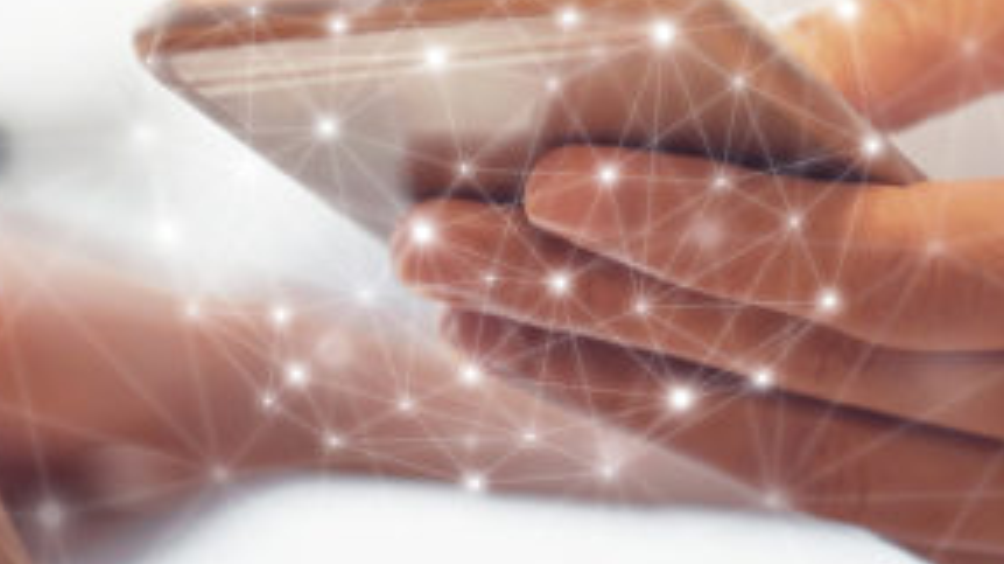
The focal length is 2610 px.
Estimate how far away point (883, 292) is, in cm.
35.2
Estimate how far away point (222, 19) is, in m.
0.307
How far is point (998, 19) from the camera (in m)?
0.385
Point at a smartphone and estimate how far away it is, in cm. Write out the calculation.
Pixel: (498, 78)
Edge pixels: (141, 57), (918, 176)
Span in the image = sqrt((918 - 141)^2 + (176 - 57)^2) = 786 px
Actual span ≈ 9.4 cm
Depth = focal length * actual span / span in the image = 2610 * 9.4 / 786 = 31.2 cm
